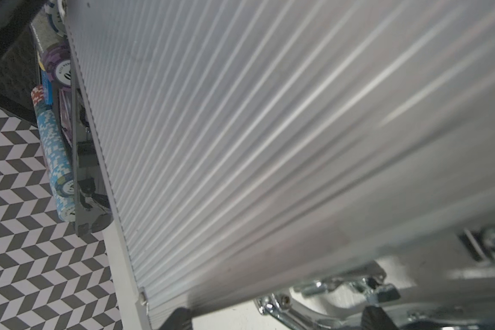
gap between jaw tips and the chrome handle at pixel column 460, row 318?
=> Around 0.065 m
